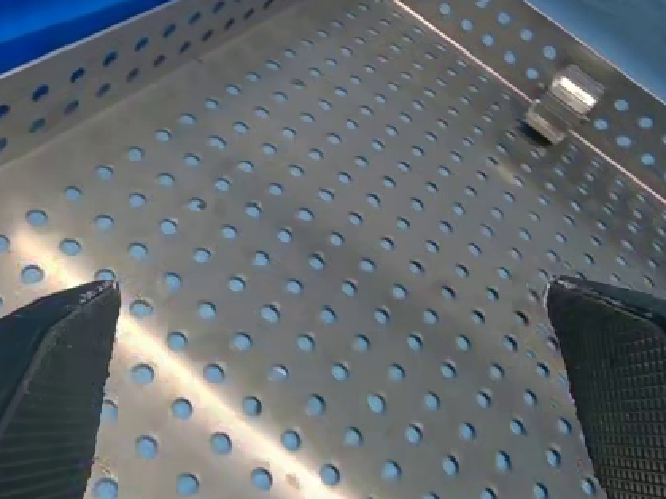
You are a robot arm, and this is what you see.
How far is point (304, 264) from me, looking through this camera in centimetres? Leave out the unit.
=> 23.8
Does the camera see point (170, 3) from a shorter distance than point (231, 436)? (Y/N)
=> N
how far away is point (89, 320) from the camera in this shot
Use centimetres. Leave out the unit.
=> 8.6
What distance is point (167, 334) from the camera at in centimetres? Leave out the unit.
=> 19.8
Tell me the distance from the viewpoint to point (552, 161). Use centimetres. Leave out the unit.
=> 34.9
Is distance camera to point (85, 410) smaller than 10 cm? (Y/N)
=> Y
